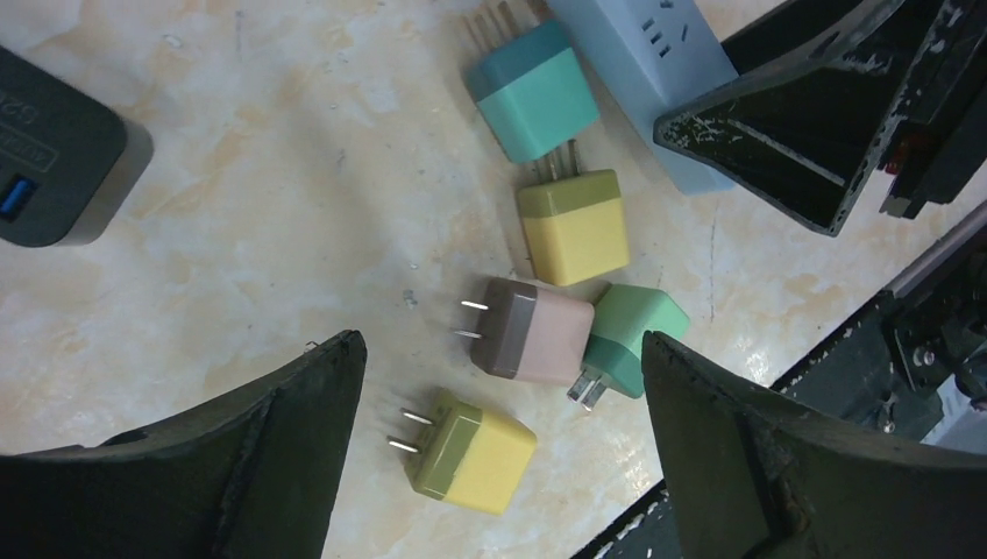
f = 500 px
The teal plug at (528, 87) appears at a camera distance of 0.20 meters.
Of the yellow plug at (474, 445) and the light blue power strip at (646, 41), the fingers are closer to the yellow plug.
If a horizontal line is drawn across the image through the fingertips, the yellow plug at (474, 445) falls below it.
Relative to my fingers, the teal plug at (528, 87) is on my right.
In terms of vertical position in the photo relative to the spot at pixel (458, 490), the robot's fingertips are further up.
